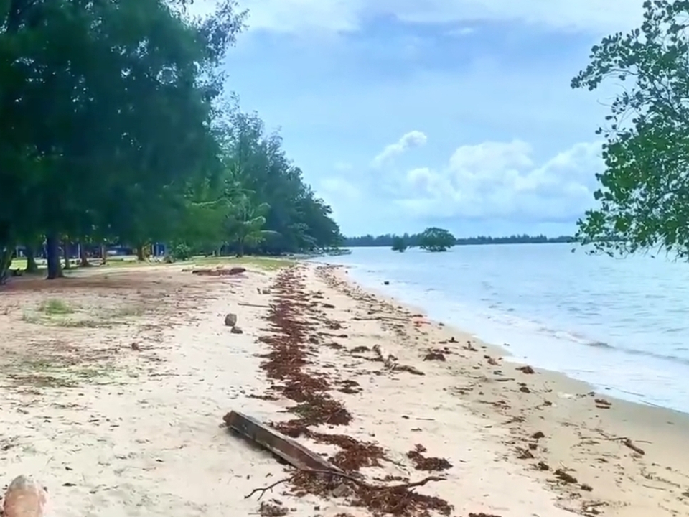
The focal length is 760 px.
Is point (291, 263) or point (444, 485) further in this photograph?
point (291, 263)

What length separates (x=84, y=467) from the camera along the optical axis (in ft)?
16.1

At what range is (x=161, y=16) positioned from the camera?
70.3ft

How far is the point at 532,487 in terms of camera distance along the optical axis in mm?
5673

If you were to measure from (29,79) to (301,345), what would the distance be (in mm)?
12114

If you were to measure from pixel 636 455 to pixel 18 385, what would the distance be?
5873 millimetres

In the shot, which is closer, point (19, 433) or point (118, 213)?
point (19, 433)

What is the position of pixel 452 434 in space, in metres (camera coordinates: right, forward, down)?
(1.03, 7.17, 1.67)

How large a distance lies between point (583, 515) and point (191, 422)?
10.5 ft

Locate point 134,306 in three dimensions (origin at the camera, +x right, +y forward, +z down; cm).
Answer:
(-450, 1628, 104)

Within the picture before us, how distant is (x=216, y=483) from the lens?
4.98m

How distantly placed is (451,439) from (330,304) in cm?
1624

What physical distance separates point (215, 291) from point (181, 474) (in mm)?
18358

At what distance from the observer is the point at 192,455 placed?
18.1 ft

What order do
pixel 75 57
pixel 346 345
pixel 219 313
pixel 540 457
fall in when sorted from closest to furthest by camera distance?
pixel 540 457
pixel 346 345
pixel 219 313
pixel 75 57

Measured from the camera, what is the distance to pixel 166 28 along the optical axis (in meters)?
21.5

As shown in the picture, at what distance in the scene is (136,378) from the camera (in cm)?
805

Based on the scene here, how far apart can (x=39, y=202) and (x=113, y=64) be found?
4233 millimetres

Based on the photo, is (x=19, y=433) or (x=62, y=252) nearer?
(x=19, y=433)

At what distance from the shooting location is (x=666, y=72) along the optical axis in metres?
9.86

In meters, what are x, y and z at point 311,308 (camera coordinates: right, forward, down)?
(-0.91, 21.05, 1.39)

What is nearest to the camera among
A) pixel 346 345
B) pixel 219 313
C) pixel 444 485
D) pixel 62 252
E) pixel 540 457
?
pixel 444 485

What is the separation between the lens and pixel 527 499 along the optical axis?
5.35m
